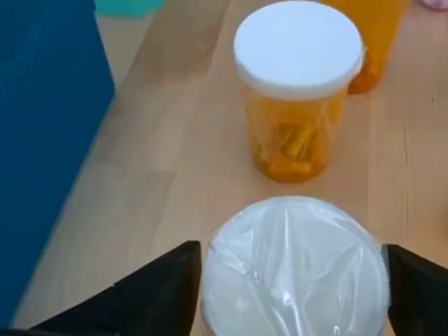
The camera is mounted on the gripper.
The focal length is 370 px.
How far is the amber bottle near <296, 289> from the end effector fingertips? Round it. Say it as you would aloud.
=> Two centimetres
